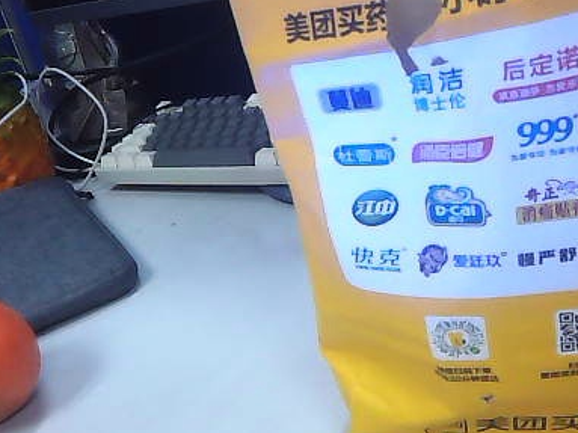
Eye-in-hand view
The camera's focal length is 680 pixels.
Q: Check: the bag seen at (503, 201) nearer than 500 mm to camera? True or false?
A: true
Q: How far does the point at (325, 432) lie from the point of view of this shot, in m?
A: roughly 0.346 m
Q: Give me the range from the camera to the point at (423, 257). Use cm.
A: roughly 23.7 cm
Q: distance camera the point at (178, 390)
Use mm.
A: roughly 398 mm
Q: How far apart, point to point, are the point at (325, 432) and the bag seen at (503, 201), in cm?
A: roughly 17.9 cm
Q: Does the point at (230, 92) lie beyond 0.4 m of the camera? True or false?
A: true
